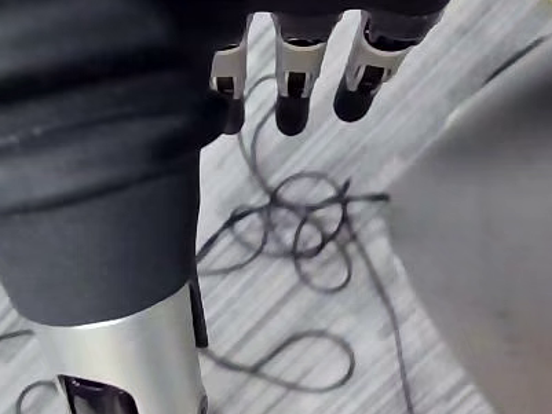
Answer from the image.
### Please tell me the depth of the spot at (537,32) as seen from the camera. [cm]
56.6

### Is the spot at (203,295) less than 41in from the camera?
yes

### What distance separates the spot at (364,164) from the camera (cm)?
57.4

